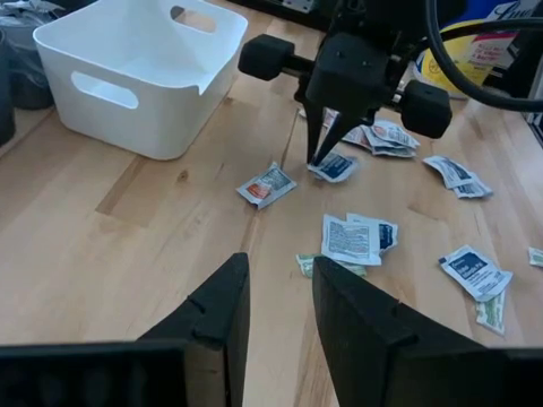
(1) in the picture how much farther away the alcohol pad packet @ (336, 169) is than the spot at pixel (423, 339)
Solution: 0.344m
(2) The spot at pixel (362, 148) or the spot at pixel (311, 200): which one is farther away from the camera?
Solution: the spot at pixel (362, 148)
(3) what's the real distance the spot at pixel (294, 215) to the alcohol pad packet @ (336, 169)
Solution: 0.093m
